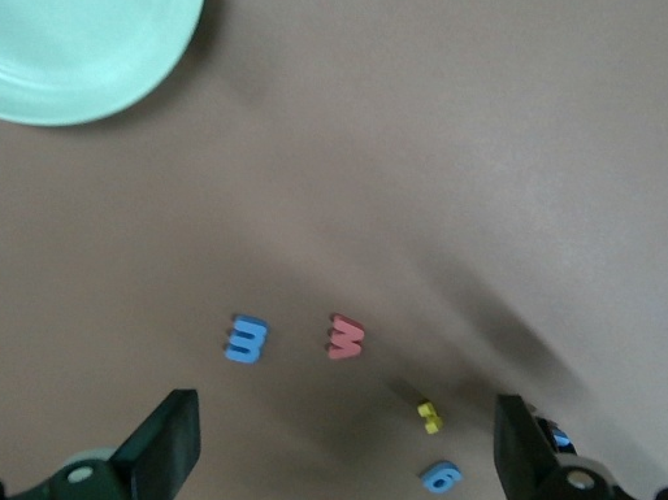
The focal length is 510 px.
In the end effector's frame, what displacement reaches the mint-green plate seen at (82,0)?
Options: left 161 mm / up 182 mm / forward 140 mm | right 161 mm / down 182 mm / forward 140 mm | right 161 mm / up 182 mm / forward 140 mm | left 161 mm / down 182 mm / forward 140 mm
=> left 161 mm / up 182 mm / forward 140 mm
